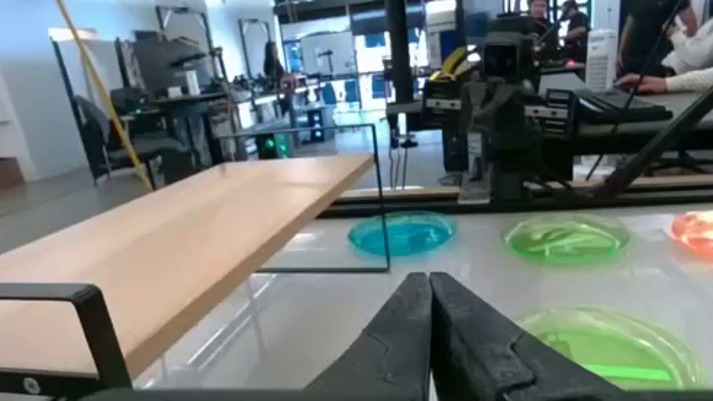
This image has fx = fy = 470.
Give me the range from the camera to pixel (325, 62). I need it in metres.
Roughly 4.397m.
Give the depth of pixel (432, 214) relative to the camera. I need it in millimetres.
Roughly 713mm.
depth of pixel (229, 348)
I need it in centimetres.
Roughly 45.9cm.
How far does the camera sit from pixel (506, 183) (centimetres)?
Roughly 72.6cm.
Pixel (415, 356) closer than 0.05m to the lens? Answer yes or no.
No.
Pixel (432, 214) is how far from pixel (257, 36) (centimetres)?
Roughly 439.6cm.
